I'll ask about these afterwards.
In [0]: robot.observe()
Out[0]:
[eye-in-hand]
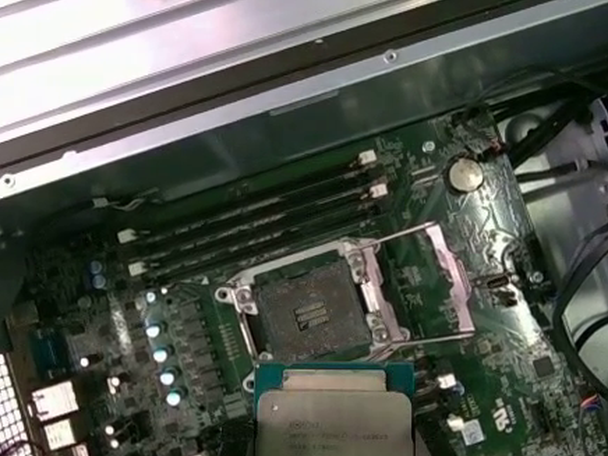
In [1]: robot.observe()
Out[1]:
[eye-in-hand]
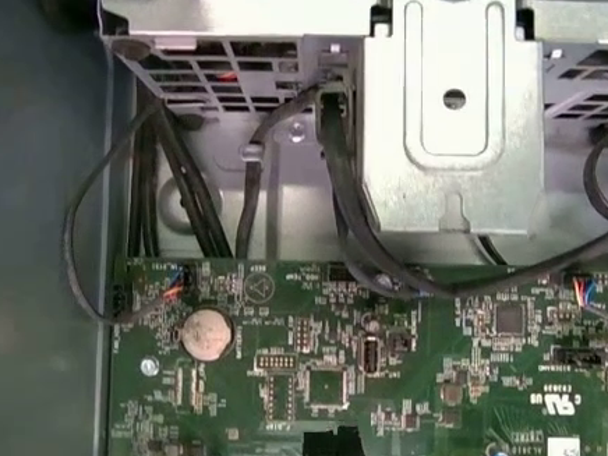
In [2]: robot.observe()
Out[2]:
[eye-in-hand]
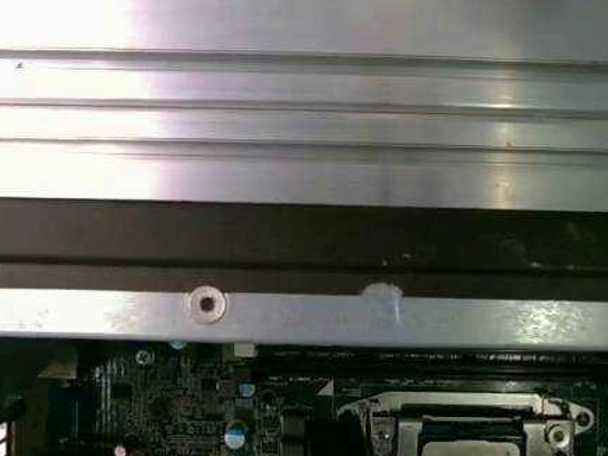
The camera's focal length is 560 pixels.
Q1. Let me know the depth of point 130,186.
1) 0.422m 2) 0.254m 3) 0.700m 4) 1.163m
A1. 2

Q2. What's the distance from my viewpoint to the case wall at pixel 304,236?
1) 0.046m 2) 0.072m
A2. 2

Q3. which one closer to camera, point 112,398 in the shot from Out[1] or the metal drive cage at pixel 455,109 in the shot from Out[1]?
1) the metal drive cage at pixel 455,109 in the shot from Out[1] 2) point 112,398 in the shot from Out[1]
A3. 1

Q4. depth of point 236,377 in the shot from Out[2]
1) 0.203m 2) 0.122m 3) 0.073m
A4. 1

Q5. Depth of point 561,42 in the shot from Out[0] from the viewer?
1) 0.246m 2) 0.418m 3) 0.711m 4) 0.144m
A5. 1

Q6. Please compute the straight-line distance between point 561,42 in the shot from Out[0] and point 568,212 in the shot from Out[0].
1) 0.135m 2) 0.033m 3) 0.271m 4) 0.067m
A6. 1

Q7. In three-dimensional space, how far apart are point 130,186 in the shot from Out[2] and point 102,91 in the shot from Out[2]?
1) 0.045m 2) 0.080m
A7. 1

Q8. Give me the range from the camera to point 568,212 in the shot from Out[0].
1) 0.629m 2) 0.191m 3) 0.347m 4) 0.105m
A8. 3

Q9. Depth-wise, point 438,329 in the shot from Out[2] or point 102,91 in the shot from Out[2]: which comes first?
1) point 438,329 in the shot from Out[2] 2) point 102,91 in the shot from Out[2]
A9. 1

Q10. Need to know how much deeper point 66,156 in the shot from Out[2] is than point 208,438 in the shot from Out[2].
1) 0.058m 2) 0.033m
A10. 2

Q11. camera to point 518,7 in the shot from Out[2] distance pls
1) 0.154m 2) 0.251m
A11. 2

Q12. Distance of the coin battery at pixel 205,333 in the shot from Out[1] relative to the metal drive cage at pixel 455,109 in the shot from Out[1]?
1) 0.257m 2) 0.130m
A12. 2

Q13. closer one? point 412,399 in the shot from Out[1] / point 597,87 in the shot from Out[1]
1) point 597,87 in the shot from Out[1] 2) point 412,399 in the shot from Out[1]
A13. 1

